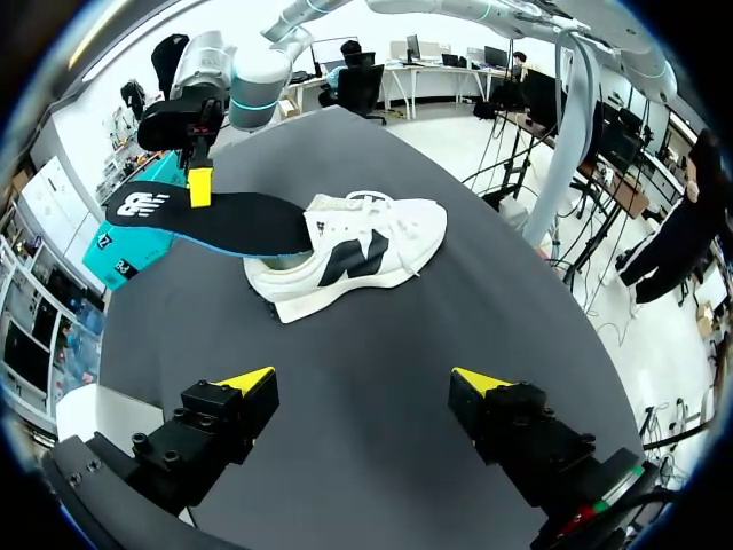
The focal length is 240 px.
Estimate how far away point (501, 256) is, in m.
0.338
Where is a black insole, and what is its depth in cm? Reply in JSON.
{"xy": [243, 224], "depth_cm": 22.4}
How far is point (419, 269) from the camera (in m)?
0.339
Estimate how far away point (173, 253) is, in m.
0.451
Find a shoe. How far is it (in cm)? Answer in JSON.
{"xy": [372, 240], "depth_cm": 28.8}
